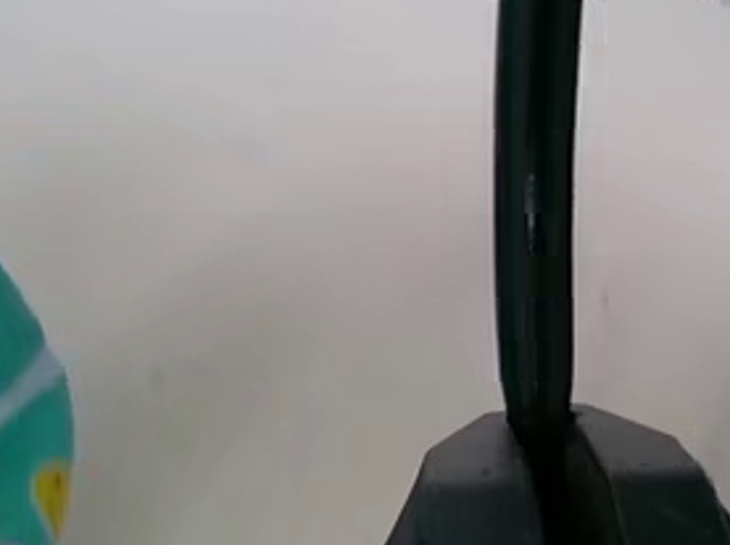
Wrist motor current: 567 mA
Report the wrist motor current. 567 mA
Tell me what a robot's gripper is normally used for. It is used for grasping, holding and releasing objects.
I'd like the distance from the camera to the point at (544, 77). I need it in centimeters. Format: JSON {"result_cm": 8.2}
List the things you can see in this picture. A dark upright strip or rod, a dark angular part at its base, part of a teal object with a yellow spot, and a plain pale background.
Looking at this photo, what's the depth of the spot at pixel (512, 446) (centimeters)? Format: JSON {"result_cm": 8.5}
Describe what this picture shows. A dark, slightly curved upright piece rises from a dark angular part in front of a pale, blurry surface, with the rounded edge of a teal object at the left.
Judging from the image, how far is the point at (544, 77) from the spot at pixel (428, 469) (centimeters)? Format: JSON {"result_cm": 3.2}
